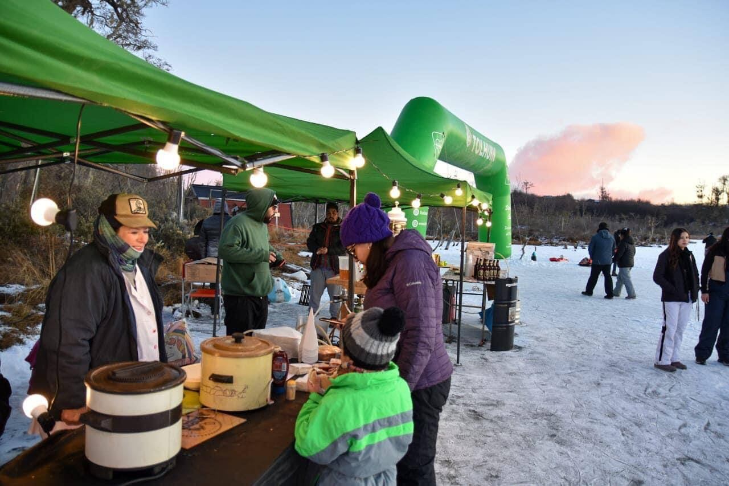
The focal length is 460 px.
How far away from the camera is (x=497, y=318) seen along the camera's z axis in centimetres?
670

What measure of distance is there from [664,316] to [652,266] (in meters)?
21.5

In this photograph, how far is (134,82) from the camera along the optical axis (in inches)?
64.4

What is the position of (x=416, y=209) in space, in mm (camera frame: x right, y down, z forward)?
(1192, -777, 10562)

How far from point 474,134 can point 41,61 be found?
1316cm

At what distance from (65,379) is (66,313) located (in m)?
0.26

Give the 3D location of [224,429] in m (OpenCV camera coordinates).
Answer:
(-0.54, 0.73, 1.78)

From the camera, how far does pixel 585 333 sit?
26.5 ft

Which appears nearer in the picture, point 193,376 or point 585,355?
point 193,376

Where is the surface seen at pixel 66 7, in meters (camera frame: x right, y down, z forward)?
(-9.14, -7.21, 14.00)

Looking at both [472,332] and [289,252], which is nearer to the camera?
[472,332]

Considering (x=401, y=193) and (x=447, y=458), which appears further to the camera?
(x=401, y=193)

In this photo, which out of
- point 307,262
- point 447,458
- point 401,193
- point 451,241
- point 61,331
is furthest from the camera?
point 451,241

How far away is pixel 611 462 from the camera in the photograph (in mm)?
3570

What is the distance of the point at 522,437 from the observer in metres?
3.93

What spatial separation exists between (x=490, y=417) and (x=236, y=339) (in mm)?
3240

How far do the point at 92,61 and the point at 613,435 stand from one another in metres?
4.64

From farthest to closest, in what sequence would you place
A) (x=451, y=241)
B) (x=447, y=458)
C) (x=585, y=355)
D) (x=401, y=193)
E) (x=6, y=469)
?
(x=451, y=241)
(x=401, y=193)
(x=585, y=355)
(x=447, y=458)
(x=6, y=469)

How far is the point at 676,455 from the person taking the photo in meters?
3.74

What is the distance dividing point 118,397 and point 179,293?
27.9 feet

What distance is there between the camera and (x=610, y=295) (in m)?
12.4

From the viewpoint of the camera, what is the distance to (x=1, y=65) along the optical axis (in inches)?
45.5

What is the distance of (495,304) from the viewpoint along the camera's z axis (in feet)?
22.0
